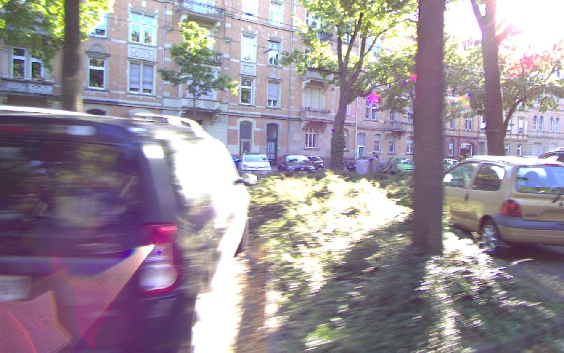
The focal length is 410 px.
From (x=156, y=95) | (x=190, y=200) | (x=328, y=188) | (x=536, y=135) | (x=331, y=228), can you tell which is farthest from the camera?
(x=536, y=135)

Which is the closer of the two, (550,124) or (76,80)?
(76,80)

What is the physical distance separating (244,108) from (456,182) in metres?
32.0

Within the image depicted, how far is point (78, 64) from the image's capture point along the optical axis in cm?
708

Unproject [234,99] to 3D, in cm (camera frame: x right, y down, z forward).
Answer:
(-431, -669, 3738)

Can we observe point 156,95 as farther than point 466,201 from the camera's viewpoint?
Yes

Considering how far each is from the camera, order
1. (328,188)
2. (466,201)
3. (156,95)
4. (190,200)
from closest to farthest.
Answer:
(190,200) < (466,201) < (328,188) < (156,95)

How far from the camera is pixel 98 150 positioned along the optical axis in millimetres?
2089

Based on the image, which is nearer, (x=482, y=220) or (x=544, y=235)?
(x=544, y=235)

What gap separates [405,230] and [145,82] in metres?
32.0

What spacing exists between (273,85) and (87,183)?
3851 cm

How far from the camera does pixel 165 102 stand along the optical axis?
33812 mm

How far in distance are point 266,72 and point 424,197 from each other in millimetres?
36830

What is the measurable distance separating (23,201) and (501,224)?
584 cm

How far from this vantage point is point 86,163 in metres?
2.07

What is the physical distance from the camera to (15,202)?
2.13 metres

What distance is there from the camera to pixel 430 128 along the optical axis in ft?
12.0

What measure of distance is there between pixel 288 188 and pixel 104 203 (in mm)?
6073

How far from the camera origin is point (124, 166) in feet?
6.82

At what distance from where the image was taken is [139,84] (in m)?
32.7

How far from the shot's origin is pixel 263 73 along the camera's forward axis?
3895 centimetres

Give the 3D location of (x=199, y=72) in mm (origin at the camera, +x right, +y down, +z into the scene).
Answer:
(-4337, -5276, 21663)

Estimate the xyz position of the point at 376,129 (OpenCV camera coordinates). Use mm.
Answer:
(10955, -5165, 47865)
